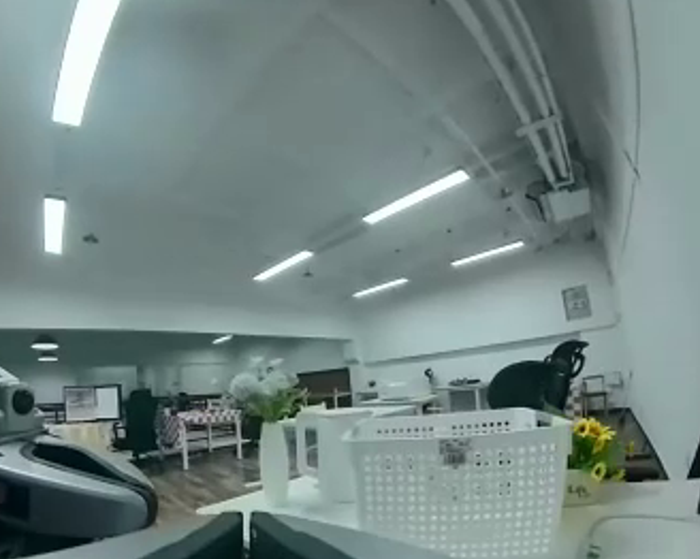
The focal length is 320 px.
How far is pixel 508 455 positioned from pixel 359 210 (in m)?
5.037

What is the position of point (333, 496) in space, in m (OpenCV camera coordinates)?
(-0.012, 0.543, 0.718)

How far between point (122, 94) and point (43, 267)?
125.93 inches

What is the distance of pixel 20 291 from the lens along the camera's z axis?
3114mm

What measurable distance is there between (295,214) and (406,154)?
1.820m

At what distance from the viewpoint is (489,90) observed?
128.50 inches

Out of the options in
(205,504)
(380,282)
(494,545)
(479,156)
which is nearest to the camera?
(494,545)

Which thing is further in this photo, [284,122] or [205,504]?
[284,122]

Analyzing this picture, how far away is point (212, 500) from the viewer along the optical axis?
2.415 metres

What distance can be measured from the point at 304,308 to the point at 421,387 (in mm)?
3203

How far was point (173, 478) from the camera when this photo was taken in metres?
2.949

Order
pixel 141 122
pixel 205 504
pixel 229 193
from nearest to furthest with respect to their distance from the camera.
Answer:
1. pixel 205 504
2. pixel 141 122
3. pixel 229 193

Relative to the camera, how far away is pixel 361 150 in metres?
4.013

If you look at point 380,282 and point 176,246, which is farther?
point 380,282

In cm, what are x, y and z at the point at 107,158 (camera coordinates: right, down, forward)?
(-253.9, -150.1, 293.5)

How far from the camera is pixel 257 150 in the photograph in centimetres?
362.1

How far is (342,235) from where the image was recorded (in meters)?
5.721

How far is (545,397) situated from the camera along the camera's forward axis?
3.061 feet

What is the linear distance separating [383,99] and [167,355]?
5.047 meters

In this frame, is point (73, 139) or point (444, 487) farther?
point (73, 139)

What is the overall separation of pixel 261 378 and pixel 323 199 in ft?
14.347

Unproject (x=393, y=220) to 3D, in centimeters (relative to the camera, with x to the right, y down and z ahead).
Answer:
(72.0, -95.5, 555.9)

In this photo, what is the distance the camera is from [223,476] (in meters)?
3.188
